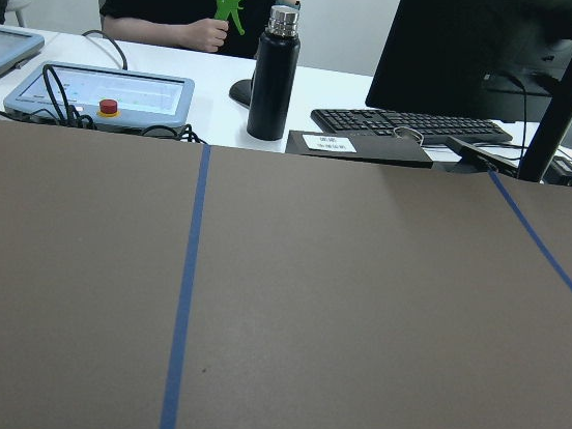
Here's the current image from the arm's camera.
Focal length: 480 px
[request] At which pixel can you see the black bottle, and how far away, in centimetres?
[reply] column 275, row 69, 80.6 centimeters
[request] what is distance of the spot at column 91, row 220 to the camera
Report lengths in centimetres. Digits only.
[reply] 45.7
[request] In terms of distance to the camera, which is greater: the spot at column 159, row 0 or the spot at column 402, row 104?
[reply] spot at column 159, row 0
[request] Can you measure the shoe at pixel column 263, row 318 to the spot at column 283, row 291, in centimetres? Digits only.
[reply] shoe not visible
